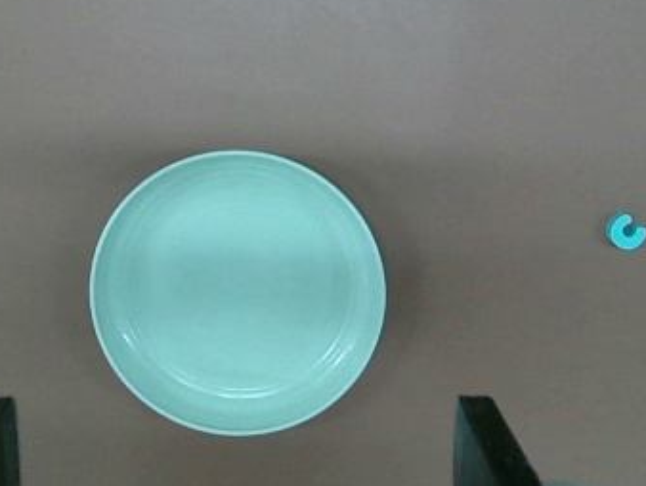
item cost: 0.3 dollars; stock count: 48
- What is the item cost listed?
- The item cost is listed as 0.3 dollars.
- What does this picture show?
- It shows a round, pale green plate and a small bright blue curved piece on a plain brownish-grey surface, with dark gripper fingers at the bottom edge.
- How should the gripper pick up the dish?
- Grip it gently by the rim and keep it level as it is lifted.
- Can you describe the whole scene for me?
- The camera looks down on a plain, brownish-grey surface that is mostly bare. An empty, shiny mint-green plate sits left of centre, and a little blue C-shaped piece lies near the right edge. Two dark gripper fingers poke in from the bottom.
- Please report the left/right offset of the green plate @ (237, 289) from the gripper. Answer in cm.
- Left 2.3cm
